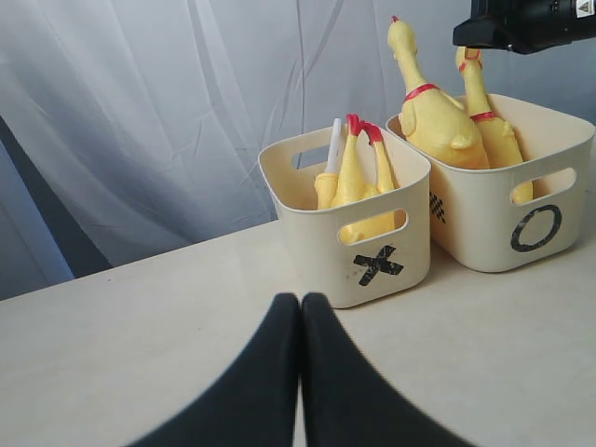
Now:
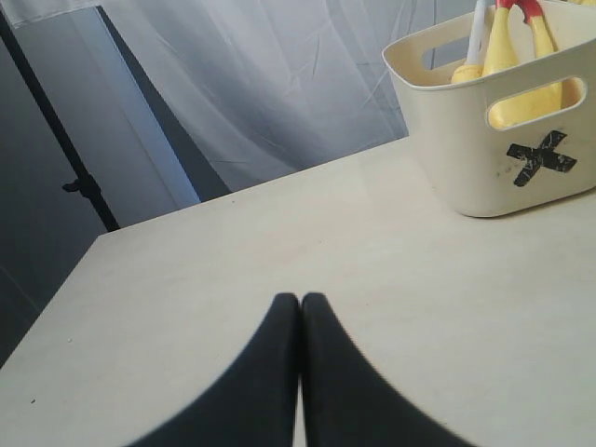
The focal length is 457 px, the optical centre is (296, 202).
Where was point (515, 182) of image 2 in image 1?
[360, 283]
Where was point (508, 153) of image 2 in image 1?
[355, 261]
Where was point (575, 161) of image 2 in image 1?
[402, 267]
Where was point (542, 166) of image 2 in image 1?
[379, 270]
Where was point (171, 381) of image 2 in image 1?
out of view
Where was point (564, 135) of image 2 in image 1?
[394, 248]
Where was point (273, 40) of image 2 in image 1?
[156, 121]
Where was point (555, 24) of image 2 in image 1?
[390, 151]
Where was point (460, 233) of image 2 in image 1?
hidden
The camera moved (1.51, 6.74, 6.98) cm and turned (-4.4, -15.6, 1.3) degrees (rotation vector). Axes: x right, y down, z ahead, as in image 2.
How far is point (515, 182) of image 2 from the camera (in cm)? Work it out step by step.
Match in image 1: (360, 283)
Lens distortion: small
Corrected for the turn = (360, 283) rotated by (4.4, 15.6, -1.3) degrees = (496, 249)
Parallax in y = 249 - 182 = 67 px
Pixels from centre = 249 - 202 = 47 px
Depth = (focal length * move down - pixels from centre * move ahead) / parallax = (457 * 6.74 - 47 * 6.98) / 67 = (3080.18 - 328.06) / 67 = 2752.12 / 67 = 41.1 cm
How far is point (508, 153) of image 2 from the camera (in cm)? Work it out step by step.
Match in image 1: (355, 261)
Lens distortion: small
Corrected for the turn = (355, 261) rotated by (4.4, 15.6, -1.3) degrees = (490, 226)
Parallax in y = 226 - 153 = 73 px
Pixels from centre = 226 - 202 = 24 px
Depth = (focal length * move down - pixels from centre * move ahead) / parallax = (457 * 6.74 - 24 * 6.98) / 73 = (3080.18 - 167.52) / 73 = 2912.66 / 73 = 39.9 cm
